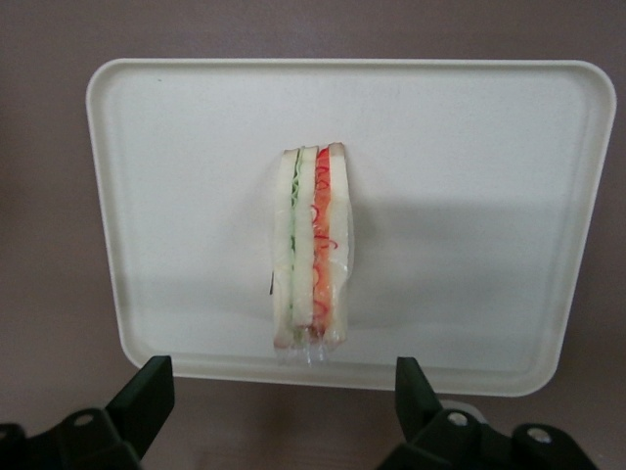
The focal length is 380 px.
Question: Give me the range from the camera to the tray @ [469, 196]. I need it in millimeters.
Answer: Roughly 291 millimeters.

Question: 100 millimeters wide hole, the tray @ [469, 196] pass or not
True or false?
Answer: False.

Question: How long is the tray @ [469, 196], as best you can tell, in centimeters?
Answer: Roughly 38.5 centimeters.

